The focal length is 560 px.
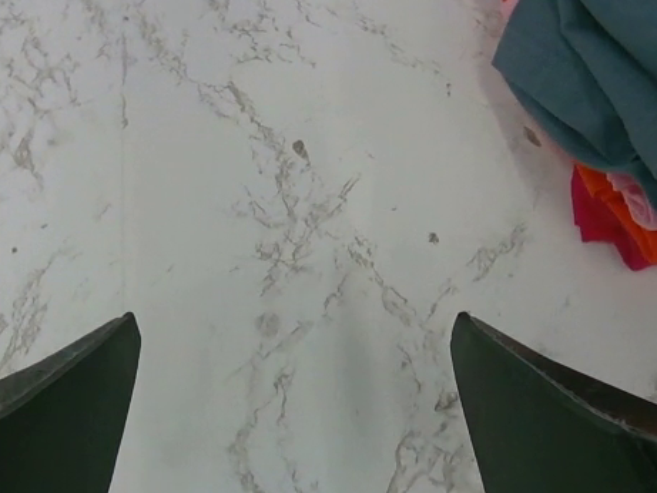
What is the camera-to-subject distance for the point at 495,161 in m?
0.306

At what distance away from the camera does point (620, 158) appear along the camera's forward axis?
22.8 cm

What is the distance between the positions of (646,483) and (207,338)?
9.59 inches

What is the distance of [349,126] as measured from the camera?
12.96 inches

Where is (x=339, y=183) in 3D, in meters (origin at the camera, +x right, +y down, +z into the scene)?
(0.006, -0.036, 0.315)

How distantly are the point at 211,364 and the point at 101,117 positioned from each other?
18.8cm

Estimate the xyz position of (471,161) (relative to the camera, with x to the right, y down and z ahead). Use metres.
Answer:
(0.077, -0.046, 0.308)

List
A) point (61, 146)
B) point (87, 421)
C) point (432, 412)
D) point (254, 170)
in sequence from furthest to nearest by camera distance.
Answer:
1. point (61, 146)
2. point (254, 170)
3. point (432, 412)
4. point (87, 421)

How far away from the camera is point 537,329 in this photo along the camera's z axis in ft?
0.878

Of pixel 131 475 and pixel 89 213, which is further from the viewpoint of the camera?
pixel 89 213

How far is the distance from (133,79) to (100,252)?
12.7 cm

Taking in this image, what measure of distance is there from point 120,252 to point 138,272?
19 mm

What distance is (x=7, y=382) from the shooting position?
9.7cm

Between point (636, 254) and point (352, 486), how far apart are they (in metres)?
0.166

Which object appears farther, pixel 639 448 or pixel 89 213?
pixel 89 213

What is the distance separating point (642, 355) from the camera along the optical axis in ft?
0.841

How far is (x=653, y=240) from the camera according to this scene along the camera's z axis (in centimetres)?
24.1

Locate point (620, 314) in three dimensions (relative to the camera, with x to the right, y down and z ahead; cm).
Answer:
(13.6, 3.2, 26.5)

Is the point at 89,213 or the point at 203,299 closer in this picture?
the point at 203,299

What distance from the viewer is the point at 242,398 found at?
0.274m

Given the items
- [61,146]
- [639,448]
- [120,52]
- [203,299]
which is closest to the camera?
[639,448]

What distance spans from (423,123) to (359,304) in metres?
0.113

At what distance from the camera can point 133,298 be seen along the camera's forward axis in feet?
0.999
